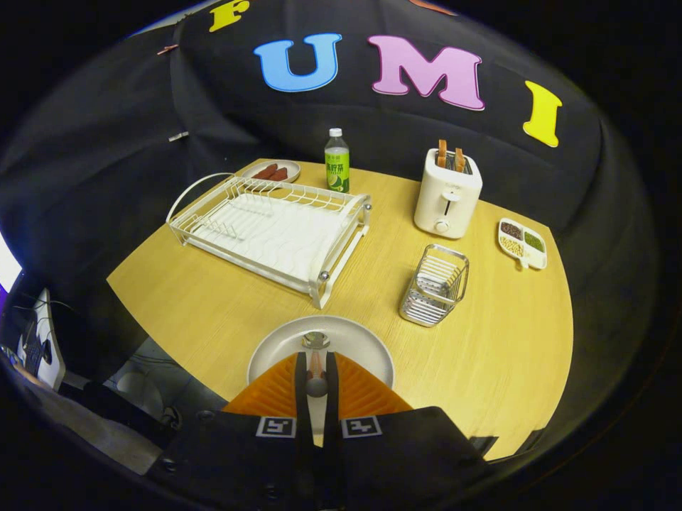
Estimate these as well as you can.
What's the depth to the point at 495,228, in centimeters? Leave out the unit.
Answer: 50.1
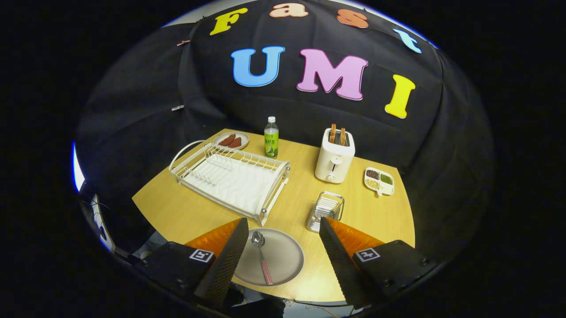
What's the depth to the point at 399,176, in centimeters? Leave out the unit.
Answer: 57.8
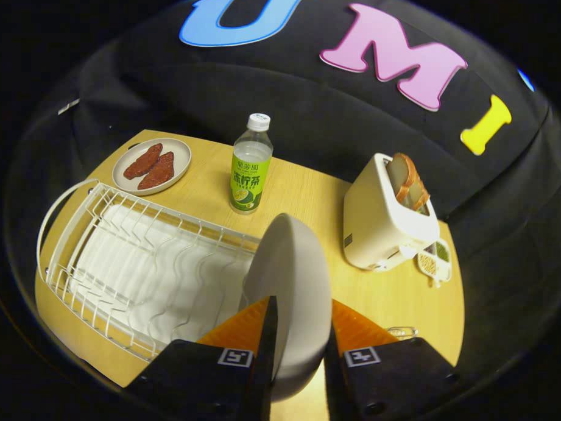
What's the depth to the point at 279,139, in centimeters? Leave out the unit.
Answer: 53.8
